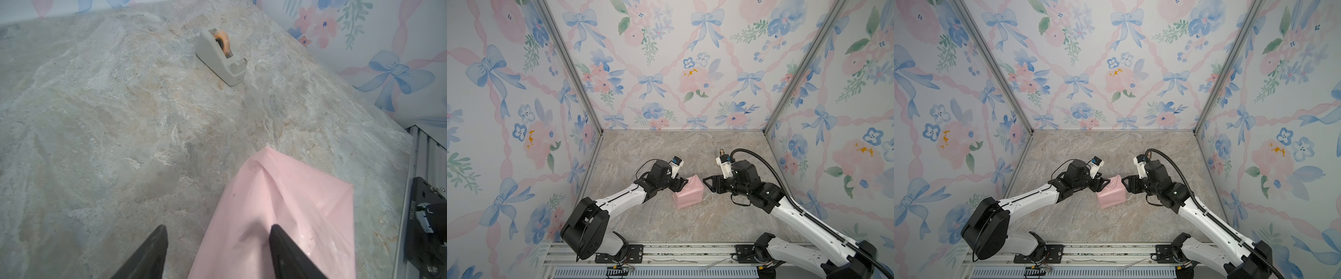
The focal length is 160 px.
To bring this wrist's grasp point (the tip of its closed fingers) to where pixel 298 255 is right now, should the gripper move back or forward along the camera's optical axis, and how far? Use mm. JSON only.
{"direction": "back", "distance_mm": 26}

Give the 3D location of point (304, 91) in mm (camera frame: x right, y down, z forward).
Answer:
(220, -126, 407)

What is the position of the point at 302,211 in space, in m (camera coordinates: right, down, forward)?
(0.054, 0.043, 0.103)

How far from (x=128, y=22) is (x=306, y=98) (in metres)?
0.447

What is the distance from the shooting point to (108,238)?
179 mm

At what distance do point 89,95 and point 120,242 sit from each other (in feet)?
0.693

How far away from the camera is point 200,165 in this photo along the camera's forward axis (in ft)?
0.804

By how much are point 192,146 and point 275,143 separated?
16.1cm

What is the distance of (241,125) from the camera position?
302 millimetres

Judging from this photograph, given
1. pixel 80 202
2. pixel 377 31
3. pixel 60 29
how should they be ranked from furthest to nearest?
pixel 377 31 → pixel 60 29 → pixel 80 202

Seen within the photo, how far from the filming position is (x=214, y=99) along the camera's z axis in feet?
1.028

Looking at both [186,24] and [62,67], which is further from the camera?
[186,24]

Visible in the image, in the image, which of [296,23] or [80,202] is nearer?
[80,202]

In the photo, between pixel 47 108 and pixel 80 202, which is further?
pixel 47 108

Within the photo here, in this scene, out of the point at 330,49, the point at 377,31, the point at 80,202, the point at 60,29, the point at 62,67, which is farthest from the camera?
the point at 330,49

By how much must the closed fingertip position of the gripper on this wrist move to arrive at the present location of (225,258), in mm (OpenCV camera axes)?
(4, 12, -3)

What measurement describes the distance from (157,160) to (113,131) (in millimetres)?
78

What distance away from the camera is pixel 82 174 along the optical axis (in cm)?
20.0

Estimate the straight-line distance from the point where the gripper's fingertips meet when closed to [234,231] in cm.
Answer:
1.1

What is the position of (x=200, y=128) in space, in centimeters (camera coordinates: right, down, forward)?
(-3.4, -2.2, 27.5)

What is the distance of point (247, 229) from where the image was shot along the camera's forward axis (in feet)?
0.319

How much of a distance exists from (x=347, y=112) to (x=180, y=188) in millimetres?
462

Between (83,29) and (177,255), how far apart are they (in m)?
0.416

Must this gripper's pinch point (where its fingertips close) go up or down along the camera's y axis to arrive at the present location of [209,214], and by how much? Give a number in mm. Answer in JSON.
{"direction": "down", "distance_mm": 42}

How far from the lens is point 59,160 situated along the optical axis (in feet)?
0.657

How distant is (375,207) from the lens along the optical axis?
299 mm

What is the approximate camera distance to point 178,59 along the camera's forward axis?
338 millimetres
